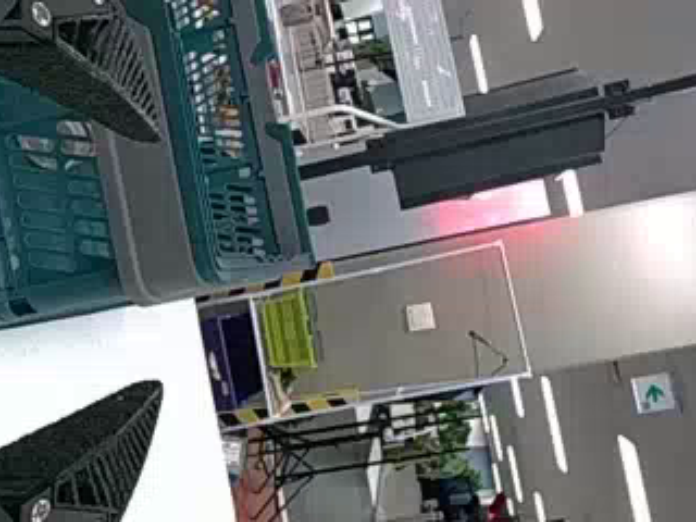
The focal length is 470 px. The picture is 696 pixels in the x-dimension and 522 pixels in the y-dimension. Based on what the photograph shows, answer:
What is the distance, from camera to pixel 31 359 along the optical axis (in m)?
0.45

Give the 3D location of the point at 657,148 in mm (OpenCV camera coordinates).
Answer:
(1880, -681, 2830)

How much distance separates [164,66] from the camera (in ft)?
0.90

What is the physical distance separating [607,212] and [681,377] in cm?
151.9

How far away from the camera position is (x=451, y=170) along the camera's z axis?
5.282 feet

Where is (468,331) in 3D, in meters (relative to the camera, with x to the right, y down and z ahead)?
(0.569, 0.334, 2.229)

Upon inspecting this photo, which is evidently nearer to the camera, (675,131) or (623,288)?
(623,288)

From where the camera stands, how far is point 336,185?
235.2cm

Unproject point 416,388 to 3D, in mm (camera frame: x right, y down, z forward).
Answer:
(313, 583, 2164)

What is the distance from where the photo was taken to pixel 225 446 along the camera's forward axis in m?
2.33

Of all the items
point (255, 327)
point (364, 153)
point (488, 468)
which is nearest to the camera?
point (364, 153)

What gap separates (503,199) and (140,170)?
85.06 inches

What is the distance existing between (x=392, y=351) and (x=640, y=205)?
133.8 centimetres

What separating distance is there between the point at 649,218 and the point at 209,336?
201.4 centimetres

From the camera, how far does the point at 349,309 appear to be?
2.34m

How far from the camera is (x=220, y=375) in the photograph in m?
1.84

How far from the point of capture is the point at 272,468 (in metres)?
3.05

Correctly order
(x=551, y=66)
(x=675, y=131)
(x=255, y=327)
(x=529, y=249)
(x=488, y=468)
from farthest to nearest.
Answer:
(x=488, y=468) > (x=551, y=66) > (x=675, y=131) > (x=529, y=249) > (x=255, y=327)

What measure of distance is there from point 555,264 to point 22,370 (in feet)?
7.14

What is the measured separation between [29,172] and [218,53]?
13.48 inches

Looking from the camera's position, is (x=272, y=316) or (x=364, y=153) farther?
(x=272, y=316)

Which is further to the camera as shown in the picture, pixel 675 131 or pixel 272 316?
pixel 675 131

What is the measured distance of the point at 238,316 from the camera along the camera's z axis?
207.5 centimetres
